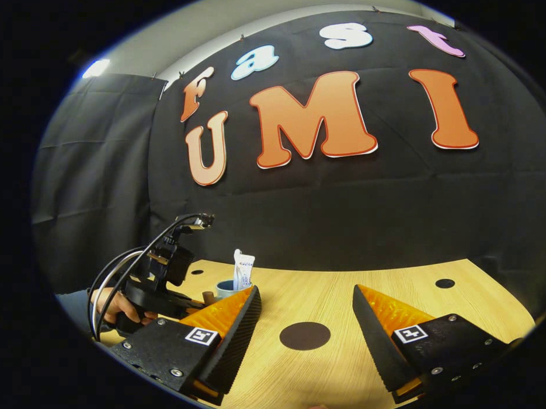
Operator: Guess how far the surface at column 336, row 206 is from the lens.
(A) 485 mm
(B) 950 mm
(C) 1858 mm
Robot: (A)
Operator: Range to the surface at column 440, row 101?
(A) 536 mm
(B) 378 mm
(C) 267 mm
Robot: (C)
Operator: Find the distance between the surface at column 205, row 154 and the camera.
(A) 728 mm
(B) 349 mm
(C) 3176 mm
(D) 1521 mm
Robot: (A)
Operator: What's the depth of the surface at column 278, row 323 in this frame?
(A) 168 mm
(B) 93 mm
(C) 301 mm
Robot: (C)
